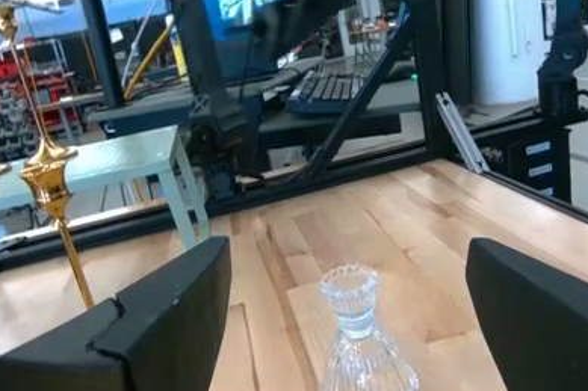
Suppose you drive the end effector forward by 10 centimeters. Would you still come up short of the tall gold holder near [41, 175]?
yes
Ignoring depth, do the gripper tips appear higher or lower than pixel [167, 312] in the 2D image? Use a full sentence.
The gripper tips are higher in the 2D image.
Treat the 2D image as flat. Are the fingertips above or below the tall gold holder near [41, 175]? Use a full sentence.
The fingertips appear below the tall gold holder near [41, 175] in the 2D image.
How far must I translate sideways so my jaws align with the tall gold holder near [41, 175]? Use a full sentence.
The lateral move that lines the hand up with the tall gold holder near [41, 175] is 19.0 centimeters to the left.
